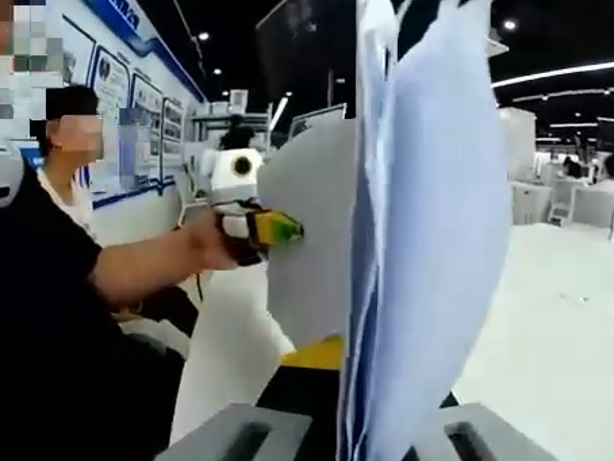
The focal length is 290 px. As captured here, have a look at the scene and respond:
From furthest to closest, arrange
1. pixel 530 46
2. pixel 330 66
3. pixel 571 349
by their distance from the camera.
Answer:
pixel 530 46
pixel 330 66
pixel 571 349

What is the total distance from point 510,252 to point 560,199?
114.15 inches

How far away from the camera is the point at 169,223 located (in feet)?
11.780

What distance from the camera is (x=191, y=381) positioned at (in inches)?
9.59

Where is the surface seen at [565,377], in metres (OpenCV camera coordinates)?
(0.255, 0.166, 0.173)

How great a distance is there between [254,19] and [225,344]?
375.3 centimetres

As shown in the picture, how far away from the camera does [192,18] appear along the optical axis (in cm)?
263.0

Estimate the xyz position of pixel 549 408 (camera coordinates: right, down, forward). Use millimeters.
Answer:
(206, 173, 148)

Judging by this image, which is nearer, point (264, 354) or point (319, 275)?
point (319, 275)

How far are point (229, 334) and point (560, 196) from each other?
3542 millimetres

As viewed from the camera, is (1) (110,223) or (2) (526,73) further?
(2) (526,73)

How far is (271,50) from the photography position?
939mm

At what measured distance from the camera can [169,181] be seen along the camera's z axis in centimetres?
356.0

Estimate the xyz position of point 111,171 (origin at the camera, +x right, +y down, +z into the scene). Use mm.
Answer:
(-1616, -431, 1888)

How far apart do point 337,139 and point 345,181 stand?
3.6 centimetres

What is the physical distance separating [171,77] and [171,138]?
828mm

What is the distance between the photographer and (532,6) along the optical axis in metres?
1.538

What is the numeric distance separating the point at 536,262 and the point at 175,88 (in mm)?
4252

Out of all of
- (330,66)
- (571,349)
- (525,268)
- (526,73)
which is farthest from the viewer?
(526,73)

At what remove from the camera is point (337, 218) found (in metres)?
0.214

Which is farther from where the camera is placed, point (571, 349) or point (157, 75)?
point (157, 75)

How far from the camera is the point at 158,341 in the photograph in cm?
45.1

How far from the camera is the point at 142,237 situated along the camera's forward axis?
8.595 feet
